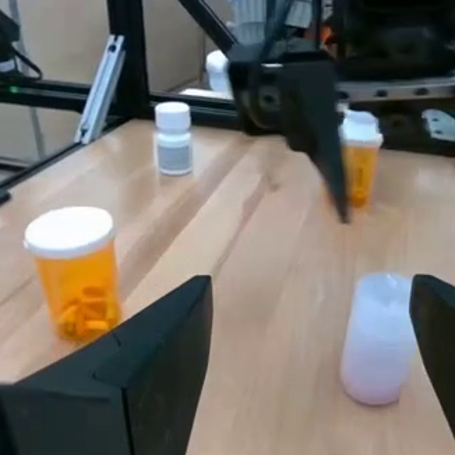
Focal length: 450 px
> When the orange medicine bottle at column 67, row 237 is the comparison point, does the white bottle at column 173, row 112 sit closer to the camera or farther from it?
Farther.
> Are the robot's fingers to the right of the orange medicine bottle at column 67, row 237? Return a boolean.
True
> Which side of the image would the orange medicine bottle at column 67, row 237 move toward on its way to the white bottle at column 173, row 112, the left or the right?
Right.
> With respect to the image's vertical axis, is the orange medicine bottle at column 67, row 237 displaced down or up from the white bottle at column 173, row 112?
Down.
